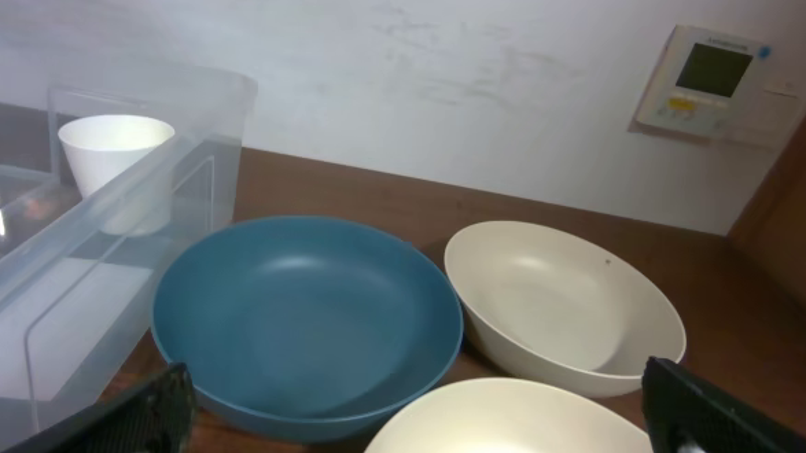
With respect to the fingers, the container @ (65, 275) is located on the left.
The container @ (65, 275) sits 19 centimetres from the camera.
From the fingertips, the distance to the white cup comes to 37 centimetres.
